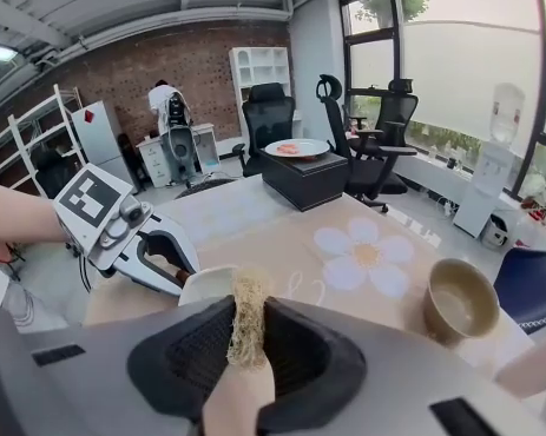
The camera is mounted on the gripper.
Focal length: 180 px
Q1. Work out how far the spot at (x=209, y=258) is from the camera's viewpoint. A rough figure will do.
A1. 0.30m

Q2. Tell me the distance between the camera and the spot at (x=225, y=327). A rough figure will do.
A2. 0.09m

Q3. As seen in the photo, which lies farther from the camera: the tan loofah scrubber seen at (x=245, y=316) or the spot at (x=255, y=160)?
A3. the spot at (x=255, y=160)

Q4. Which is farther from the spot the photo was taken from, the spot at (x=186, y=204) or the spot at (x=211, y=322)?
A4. the spot at (x=186, y=204)

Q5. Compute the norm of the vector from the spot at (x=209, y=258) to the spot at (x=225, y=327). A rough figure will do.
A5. 0.22m

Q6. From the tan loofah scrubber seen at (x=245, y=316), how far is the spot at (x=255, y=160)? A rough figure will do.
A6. 1.68m

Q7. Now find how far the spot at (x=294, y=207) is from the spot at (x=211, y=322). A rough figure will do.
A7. 0.34m

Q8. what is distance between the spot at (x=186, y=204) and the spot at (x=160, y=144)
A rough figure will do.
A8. 2.47m

